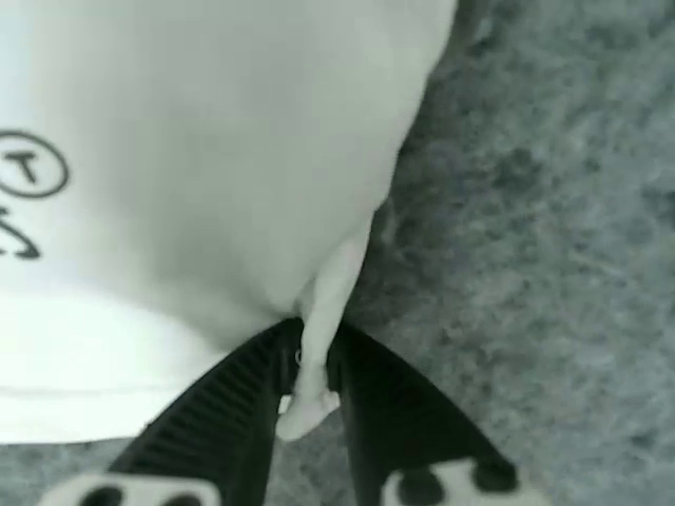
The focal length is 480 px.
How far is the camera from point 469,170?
0.098 meters

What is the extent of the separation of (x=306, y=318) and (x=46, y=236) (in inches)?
3.11

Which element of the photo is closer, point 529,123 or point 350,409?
point 529,123

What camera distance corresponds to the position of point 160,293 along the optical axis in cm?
14.7

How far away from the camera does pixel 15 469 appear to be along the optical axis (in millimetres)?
138

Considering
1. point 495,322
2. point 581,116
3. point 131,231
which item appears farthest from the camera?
point 131,231

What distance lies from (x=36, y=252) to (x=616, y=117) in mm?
146

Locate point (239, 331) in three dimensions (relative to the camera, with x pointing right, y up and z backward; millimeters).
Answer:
(-32, -26, -162)

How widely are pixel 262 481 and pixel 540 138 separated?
0.111 m

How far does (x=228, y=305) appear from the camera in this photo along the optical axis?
6.11 inches

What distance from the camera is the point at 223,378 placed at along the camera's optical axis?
0.139m

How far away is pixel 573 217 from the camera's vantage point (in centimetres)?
10.2

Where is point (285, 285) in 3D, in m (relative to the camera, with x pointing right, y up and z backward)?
(-0.016, -0.010, -0.155)

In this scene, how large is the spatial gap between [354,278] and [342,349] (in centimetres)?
3.1

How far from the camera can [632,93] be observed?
0.090 meters

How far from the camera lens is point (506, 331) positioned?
0.117m

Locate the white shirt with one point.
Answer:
[212,158]

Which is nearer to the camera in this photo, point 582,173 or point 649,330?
point 582,173
